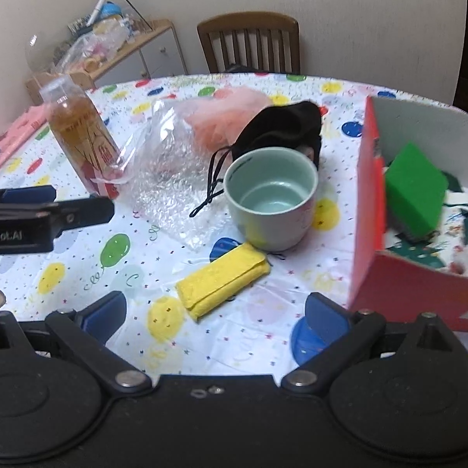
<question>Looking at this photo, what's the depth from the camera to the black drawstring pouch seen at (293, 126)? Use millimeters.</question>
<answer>It's 257mm away.</answer>
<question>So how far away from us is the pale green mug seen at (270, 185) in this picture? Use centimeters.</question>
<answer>The depth is 30.8cm.</answer>
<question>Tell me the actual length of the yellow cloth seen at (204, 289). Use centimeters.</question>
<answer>8.9cm end to end.</answer>
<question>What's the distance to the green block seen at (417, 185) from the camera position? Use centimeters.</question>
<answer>Close to 22.4cm.</answer>
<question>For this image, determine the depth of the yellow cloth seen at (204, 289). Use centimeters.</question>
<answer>Approximately 26.3cm.</answer>
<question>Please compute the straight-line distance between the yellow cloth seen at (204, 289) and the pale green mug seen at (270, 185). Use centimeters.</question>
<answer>Around 13.1cm.</answer>
